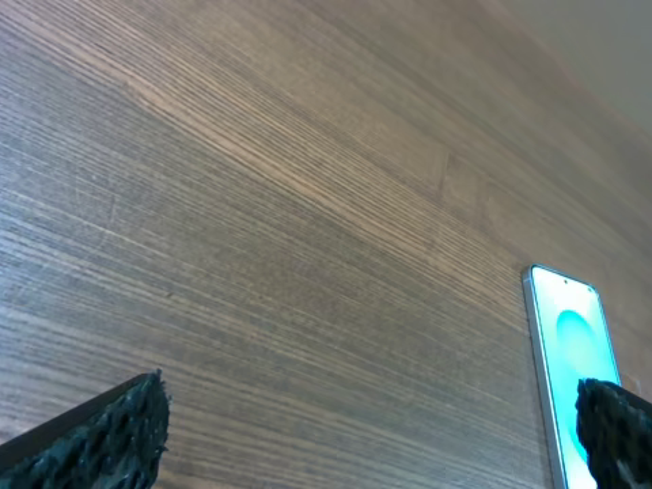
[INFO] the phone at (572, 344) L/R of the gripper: right
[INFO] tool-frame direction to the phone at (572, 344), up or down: down
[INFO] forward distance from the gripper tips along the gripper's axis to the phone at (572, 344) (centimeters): 14.6
